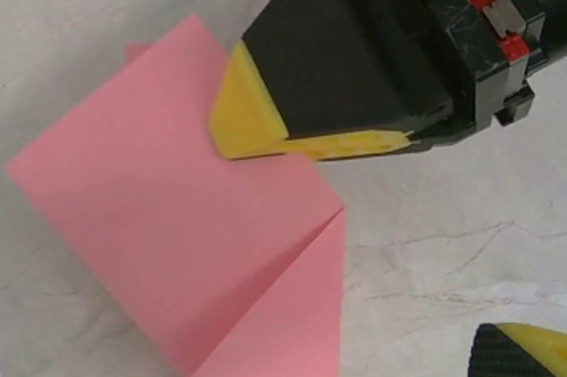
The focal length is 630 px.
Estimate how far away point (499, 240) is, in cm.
29.7
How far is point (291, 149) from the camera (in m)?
0.201
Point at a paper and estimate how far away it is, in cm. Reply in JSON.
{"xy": [194, 237], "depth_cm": 21.3}
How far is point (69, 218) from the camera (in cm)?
21.1
